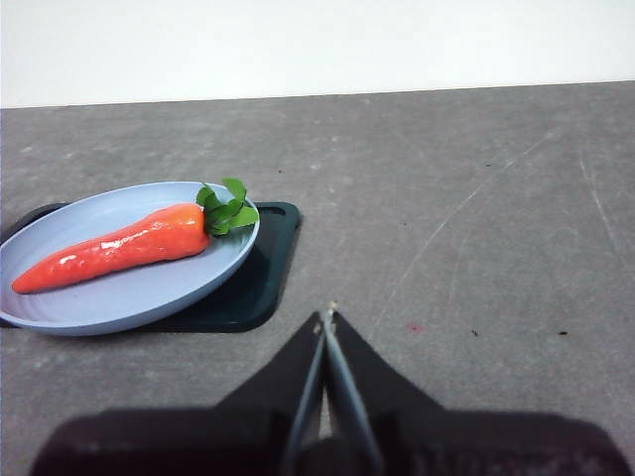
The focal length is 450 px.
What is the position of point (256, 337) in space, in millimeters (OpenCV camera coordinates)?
(-45, 65, 289)

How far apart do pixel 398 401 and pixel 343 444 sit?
1.03 inches

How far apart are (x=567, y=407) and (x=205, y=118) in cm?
59.5

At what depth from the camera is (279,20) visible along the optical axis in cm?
66.1

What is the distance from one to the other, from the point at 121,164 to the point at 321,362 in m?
0.51

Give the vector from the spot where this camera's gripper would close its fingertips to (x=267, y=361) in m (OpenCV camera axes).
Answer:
(-0.036, 0.047, 0.150)

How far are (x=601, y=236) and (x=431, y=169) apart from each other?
17.6 cm

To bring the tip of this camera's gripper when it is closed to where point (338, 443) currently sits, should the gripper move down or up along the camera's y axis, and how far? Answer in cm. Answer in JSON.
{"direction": "down", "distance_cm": 2.0}

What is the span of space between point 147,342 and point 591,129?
0.53 meters

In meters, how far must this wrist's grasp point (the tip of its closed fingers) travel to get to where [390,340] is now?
0.17

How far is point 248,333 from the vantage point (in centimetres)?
29.3

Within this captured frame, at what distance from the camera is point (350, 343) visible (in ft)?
0.35

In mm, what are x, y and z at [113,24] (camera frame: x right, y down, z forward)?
(-323, -324, 685)

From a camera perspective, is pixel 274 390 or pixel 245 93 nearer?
pixel 274 390

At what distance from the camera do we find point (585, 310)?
28.8 cm

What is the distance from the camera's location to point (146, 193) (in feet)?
1.36

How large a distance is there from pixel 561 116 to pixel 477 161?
179mm

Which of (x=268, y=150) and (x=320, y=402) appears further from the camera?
(x=268, y=150)

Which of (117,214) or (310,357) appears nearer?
(310,357)

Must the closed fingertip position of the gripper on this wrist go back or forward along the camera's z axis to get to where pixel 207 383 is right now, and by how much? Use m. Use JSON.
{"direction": "forward", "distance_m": 0.139}

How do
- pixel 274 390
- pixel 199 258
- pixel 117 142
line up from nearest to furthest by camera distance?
pixel 274 390, pixel 199 258, pixel 117 142

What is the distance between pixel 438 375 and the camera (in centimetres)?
25.5

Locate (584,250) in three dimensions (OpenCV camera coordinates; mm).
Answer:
(196, 10, 340)

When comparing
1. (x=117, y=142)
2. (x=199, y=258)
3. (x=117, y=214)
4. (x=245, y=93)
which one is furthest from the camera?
(x=245, y=93)

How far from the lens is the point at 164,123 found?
2.171 feet

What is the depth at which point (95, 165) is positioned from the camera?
1.798 ft

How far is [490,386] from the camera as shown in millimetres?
247
